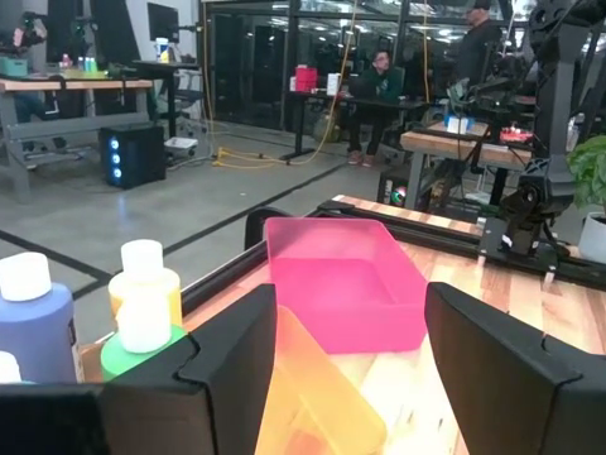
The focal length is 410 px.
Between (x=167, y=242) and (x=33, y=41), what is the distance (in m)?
1.918

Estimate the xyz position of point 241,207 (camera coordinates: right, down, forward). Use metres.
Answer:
(-0.492, -0.158, 3.343)

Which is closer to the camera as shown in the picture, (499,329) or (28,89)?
(499,329)

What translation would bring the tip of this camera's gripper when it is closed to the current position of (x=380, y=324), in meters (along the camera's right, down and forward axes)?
(0.070, 0.085, 0.333)

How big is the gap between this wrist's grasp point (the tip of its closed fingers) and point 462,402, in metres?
0.035

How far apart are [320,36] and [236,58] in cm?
113.8

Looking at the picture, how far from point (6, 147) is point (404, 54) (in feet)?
12.436

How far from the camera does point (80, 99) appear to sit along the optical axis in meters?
3.468

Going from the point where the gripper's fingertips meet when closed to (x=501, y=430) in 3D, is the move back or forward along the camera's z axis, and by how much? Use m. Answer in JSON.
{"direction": "back", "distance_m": 0.039}

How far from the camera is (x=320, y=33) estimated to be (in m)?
4.827

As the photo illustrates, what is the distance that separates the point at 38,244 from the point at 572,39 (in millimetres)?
2826

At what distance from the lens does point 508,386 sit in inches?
2.68

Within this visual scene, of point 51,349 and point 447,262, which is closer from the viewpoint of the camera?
point 51,349

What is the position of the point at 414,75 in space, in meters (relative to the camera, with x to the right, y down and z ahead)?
(1.162, -1.580, 4.203)

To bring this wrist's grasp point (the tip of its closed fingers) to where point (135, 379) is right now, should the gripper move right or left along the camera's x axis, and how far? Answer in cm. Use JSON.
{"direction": "left", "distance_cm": 3.9}

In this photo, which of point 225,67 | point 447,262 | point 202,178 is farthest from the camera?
point 225,67

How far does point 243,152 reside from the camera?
15.902 feet

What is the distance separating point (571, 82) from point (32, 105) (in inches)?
147.53

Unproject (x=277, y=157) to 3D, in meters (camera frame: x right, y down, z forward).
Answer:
(-0.298, -0.818, 4.811)

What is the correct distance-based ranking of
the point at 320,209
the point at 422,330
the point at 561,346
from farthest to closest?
the point at 320,209 > the point at 422,330 > the point at 561,346

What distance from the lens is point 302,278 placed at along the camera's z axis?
60.4cm

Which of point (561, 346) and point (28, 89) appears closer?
point (561, 346)

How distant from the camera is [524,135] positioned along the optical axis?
5.860 feet

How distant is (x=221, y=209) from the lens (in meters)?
3.287

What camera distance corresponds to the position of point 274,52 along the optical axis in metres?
5.143

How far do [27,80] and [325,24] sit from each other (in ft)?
10.428

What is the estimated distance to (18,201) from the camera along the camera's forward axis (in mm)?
3139
